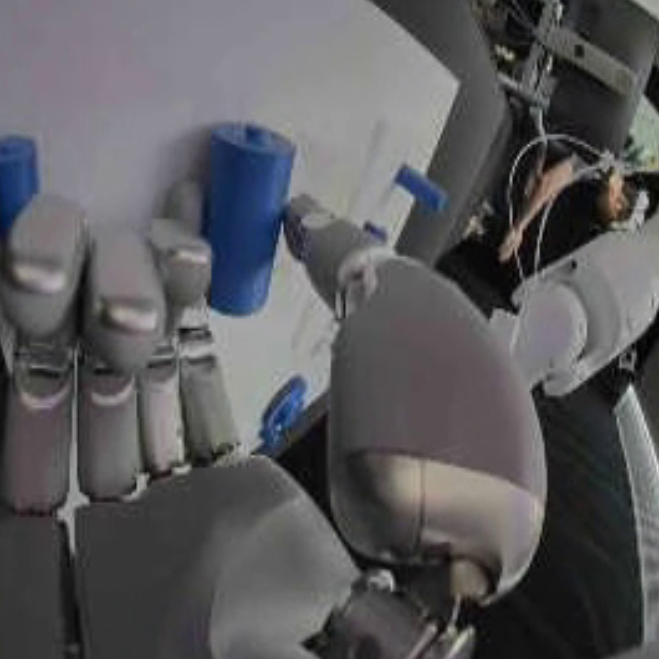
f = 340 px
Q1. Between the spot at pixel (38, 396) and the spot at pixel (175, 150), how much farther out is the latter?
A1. 4.1 cm

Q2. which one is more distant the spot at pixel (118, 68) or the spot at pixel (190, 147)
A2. The spot at pixel (190, 147)

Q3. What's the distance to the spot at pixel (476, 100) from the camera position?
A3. 37.3 cm

